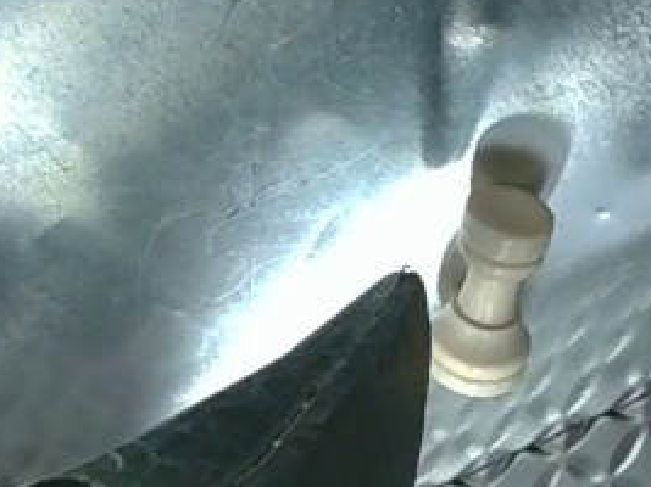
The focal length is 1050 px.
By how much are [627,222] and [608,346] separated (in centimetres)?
2.8

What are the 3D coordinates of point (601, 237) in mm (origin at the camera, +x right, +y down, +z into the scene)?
(45, -1, 167)

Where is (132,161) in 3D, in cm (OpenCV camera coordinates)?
(-2.7, -1.2, 16.7)

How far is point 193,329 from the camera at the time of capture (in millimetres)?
190

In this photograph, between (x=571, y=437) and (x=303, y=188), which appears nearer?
(x=303, y=188)

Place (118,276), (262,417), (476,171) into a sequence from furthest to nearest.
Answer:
1. (118,276)
2. (476,171)
3. (262,417)

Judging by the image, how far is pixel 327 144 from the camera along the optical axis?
0.529 feet

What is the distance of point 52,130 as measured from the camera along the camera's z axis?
0.165 meters

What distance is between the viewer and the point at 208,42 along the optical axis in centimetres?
15.2

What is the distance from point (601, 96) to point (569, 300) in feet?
0.135

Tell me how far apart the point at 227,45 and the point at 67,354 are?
71mm

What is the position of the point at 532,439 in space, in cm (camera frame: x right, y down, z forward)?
(3.9, 3.6, 19.3)

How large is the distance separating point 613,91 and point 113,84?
71 mm

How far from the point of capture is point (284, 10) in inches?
5.80

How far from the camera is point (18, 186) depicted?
0.568 feet

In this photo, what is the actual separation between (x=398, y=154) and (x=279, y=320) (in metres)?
0.041

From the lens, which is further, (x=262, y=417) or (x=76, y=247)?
(x=76, y=247)

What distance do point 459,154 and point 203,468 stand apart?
8.4 centimetres

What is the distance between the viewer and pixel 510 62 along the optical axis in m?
0.148

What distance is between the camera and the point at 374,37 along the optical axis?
14.8cm

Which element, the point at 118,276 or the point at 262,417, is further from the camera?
the point at 118,276

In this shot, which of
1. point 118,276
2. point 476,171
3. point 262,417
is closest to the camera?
point 262,417

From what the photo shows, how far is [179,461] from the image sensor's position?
3.55 inches
